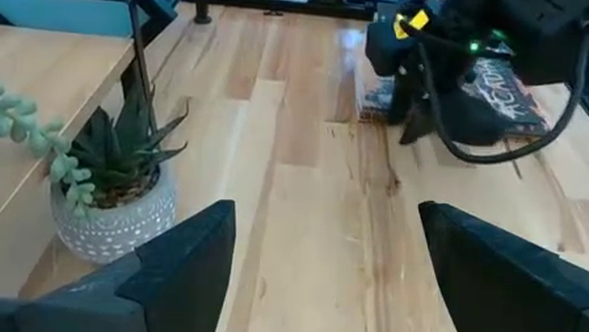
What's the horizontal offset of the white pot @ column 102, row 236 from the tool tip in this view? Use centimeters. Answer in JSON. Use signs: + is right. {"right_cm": -16}
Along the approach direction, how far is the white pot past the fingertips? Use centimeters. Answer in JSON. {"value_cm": 18}
